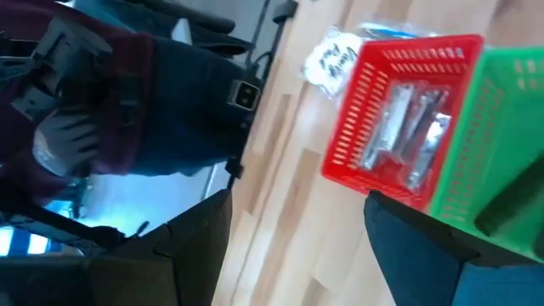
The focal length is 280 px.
* **required lateral move for the green basket at pixel (497, 140):** right
* **hand-cam up/down offset from the tool axis to the red basket at pixel (435, 59) (centimetres; use signs: + is up):** 4.8
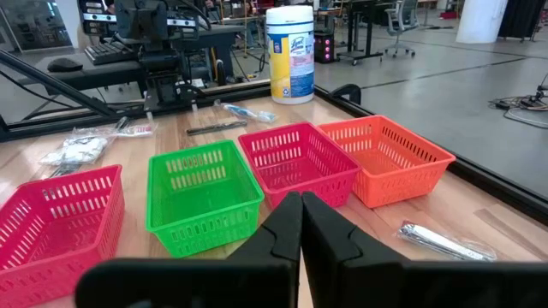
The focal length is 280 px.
* **required lateral move for the orange basket at pixel (390, 158):** right
